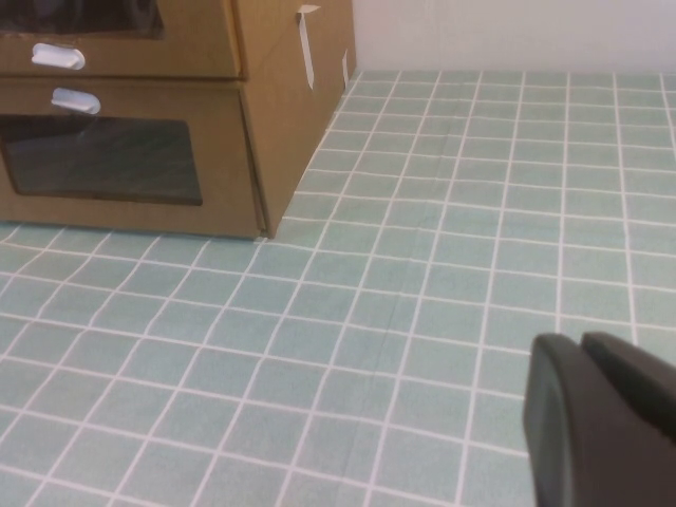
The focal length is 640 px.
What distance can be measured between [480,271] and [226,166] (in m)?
0.216

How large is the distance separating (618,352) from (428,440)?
0.988 feet

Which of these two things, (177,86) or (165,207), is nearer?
(177,86)

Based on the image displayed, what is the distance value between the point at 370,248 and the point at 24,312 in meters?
0.282

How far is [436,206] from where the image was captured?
1.869ft

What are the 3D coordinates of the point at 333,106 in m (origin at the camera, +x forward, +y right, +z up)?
(0.716, 0.004, 0.173)

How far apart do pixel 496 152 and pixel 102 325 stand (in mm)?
397

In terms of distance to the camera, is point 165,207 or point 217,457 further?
point 165,207

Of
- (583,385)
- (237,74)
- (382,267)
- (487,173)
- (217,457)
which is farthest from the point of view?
(487,173)

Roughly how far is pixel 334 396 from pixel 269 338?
0.073 metres

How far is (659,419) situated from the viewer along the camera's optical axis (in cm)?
6.4

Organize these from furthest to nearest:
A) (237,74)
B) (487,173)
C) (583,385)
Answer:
(487,173) > (237,74) > (583,385)

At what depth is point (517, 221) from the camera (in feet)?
1.778

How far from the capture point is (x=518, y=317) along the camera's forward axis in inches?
17.91

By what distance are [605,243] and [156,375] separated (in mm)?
356

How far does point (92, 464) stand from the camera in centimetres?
39.4

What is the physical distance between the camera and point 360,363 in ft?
1.428

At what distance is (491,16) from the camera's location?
733mm

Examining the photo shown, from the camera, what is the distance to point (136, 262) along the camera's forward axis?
0.548 meters

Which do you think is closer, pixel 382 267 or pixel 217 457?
pixel 217 457

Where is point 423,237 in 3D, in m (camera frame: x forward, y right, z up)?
(0.537, 0.079, 0.020)

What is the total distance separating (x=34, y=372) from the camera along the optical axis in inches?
18.09

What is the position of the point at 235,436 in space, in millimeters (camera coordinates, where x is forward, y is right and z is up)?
(400, -59, -110)
